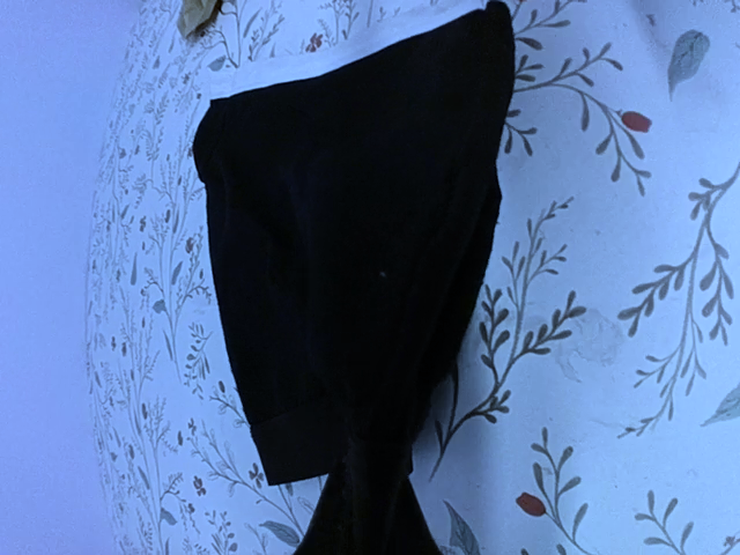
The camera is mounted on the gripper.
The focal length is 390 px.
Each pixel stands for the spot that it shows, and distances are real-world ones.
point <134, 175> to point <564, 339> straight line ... 418 millimetres
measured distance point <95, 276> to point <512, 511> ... 517 millimetres
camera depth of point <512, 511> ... 114 millimetres
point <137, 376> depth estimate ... 312 millimetres
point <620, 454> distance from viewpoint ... 96 millimetres
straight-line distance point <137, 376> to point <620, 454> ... 363 millimetres
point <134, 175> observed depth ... 363 millimetres
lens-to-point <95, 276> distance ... 429 millimetres
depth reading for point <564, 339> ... 113 millimetres
